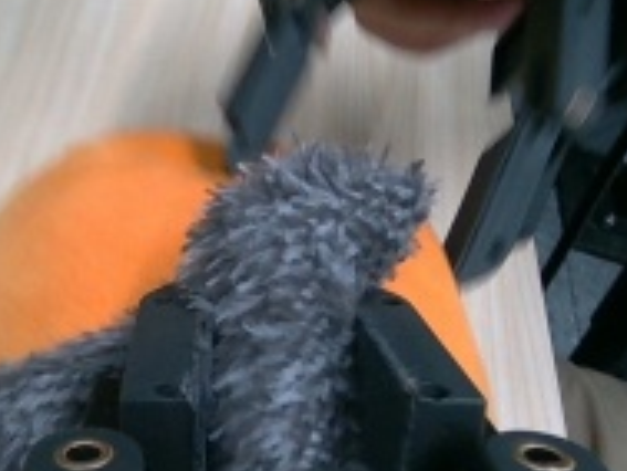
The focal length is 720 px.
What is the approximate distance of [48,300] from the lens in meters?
0.109

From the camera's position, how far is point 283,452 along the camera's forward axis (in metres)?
0.083

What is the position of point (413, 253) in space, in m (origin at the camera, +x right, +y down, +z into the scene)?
(0.015, 0.003, 0.119)

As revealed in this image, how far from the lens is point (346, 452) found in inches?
3.44

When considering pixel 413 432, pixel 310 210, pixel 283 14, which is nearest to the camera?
pixel 413 432

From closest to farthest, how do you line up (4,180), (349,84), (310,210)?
(310,210), (4,180), (349,84)

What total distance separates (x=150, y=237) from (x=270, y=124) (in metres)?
0.046

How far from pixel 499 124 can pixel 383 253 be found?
261mm

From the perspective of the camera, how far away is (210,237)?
10.5 centimetres

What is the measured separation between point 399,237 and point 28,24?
23.9cm

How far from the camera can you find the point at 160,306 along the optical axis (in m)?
0.096

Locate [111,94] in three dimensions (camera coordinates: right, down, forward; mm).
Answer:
(-80, -56, 281)

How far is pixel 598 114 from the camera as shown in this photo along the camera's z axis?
16.2 cm

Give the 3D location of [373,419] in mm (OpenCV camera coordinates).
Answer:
(7, 22, 85)

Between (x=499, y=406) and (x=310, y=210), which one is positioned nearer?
(x=310, y=210)

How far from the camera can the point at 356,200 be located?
0.111m

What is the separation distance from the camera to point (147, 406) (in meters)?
0.073

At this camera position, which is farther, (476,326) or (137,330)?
(476,326)

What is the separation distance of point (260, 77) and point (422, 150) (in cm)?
17.8

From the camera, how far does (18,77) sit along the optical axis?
0.269 metres

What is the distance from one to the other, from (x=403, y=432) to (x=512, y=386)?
0.189m

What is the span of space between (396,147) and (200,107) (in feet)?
0.278

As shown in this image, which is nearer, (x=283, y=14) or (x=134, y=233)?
(x=134, y=233)
